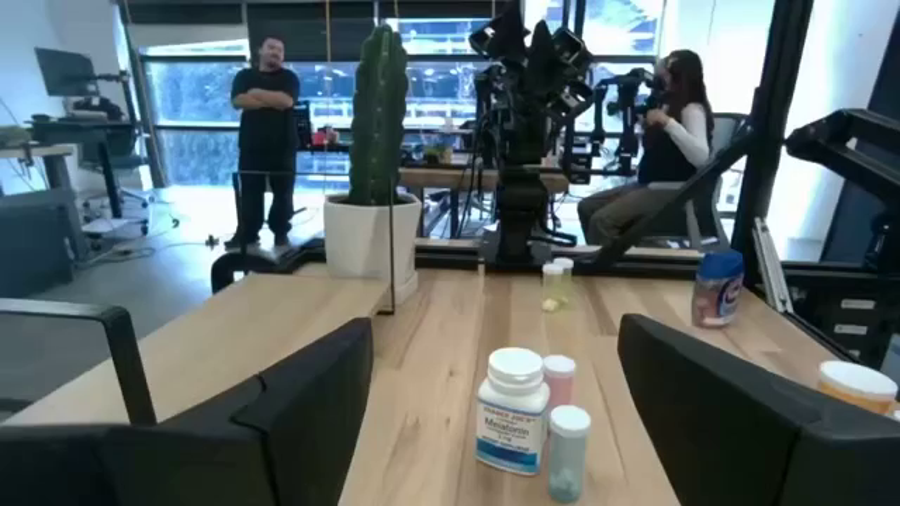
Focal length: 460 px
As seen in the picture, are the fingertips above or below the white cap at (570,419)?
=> above
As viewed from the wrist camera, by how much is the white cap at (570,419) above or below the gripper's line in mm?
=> 146 down
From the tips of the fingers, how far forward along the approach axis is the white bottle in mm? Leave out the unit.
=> 166
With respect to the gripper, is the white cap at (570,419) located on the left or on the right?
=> right
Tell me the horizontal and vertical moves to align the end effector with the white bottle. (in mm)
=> 30 to the right; 137 down
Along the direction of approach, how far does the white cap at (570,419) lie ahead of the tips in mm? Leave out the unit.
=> 147
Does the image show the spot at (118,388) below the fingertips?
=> yes
